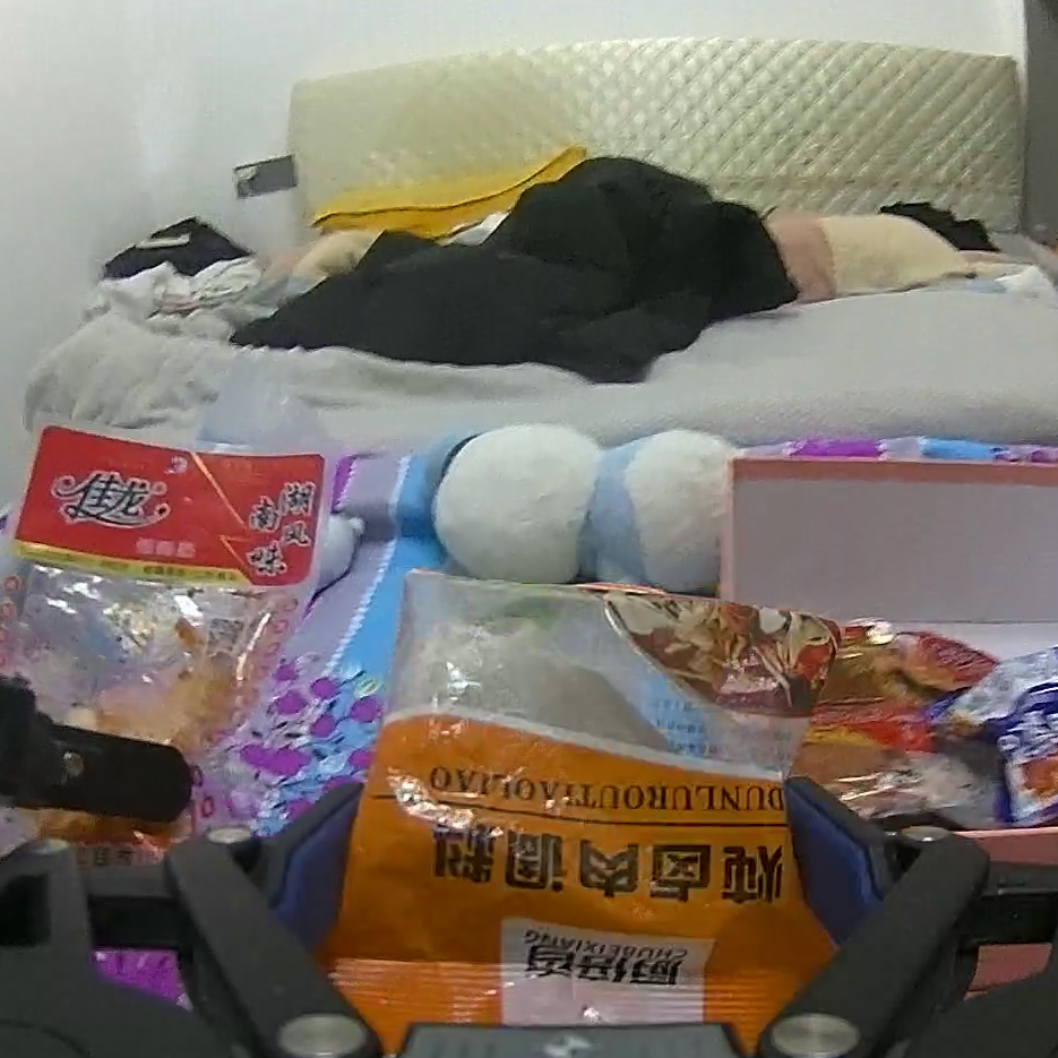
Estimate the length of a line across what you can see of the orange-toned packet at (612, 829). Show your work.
True span: about 6.6 cm
Edge pixels: (360, 807), (789, 845)
Span in the image = sqrt((789 - 360)^2 + (845 - 807)^2) = 431 px
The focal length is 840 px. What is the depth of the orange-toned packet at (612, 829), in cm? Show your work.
Distance from the camera = focal length * true span / span in the image = 840 * 6.6 / 431 = 12.9 cm
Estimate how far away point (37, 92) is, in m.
1.325
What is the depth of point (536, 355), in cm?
85.7
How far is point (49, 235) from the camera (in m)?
1.481
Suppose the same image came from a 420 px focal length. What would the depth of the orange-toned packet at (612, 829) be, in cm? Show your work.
Distance from the camera = focal length * true span / span in the image = 420 * 6.6 / 431 = 6.4 cm
